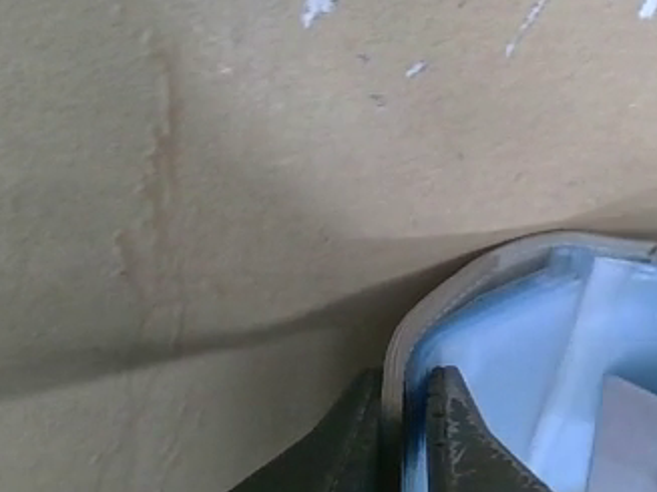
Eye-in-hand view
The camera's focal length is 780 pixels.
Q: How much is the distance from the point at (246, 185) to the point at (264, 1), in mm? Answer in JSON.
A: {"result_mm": 31}
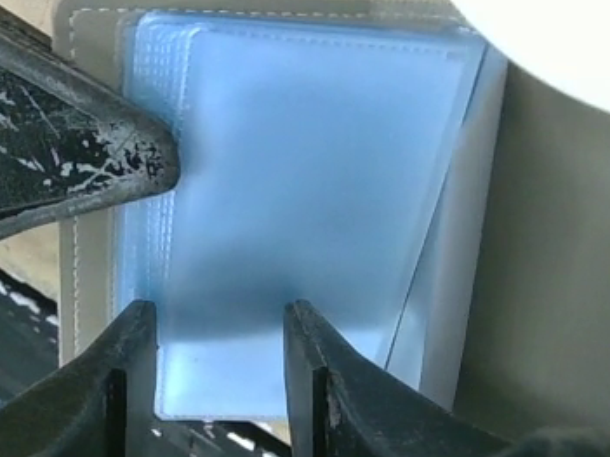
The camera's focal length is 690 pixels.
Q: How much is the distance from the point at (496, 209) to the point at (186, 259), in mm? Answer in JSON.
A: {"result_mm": 68}
